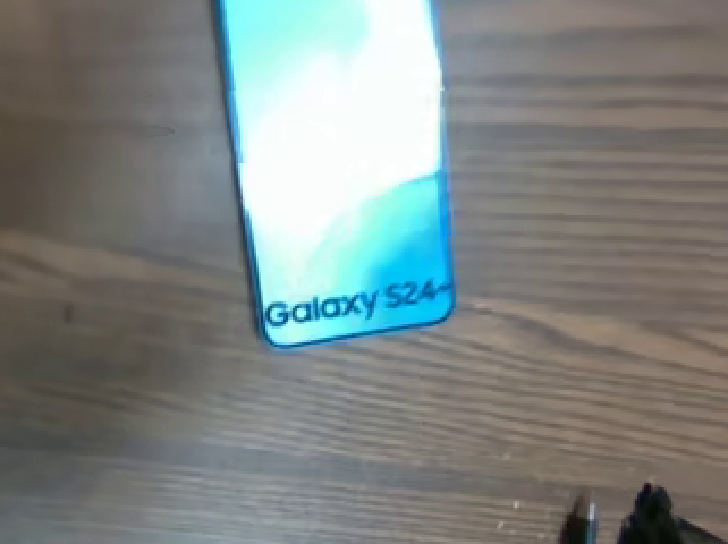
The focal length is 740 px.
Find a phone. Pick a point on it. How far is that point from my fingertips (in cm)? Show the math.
Where the fingertips would meet: at (269, 543), depth ≈ 9.5 cm
Phone: at (332, 112), depth ≈ 26.0 cm
Forward = object depth - fingertip depth = 26.0 - 9.5 = 16.5 cm
Right of the fingertips ≈ 2.0 cm
Down from the fingertips ≈ -9.4 cm
Distance = sqrt(forward^2 + right^2 + down^2) = sqrt(16.5^2 + 2.0^2 + (-9.4)^2) = 19.1 cm
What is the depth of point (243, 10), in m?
0.250
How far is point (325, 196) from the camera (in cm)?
26.5
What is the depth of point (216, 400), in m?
0.281
